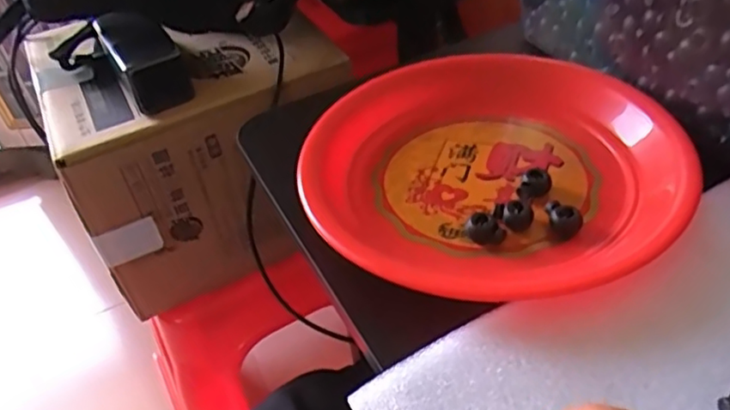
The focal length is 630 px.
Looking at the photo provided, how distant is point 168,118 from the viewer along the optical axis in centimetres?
56.8

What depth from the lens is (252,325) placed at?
73.1cm

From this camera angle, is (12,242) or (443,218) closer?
(443,218)

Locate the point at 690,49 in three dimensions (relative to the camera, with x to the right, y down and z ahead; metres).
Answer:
(0.193, -0.093, 0.373)

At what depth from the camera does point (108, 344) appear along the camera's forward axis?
2.119 meters

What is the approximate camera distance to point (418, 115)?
0.451 meters

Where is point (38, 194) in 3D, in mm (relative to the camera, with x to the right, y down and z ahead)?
(-885, -29, 1698)

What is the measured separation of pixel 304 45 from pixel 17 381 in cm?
187.7

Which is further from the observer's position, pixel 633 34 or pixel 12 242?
pixel 12 242

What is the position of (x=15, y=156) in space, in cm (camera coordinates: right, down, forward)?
(-89.0, -12.3, 159.5)

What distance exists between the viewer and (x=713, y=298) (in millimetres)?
312

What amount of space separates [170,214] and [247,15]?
208 millimetres

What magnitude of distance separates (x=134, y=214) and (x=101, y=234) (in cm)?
3.6

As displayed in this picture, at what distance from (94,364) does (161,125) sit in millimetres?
1820

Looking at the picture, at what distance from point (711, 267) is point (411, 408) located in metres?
0.176

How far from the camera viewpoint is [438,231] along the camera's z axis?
1.214ft

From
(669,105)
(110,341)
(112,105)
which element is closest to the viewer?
(669,105)

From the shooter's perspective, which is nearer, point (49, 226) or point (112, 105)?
point (112, 105)

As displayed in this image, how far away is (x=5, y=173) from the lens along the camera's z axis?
5.282 ft

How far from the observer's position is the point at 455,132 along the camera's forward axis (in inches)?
17.27

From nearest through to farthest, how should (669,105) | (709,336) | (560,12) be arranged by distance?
(709,336) < (669,105) < (560,12)

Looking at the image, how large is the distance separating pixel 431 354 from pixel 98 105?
17.67 inches

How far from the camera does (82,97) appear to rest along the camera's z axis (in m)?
0.601
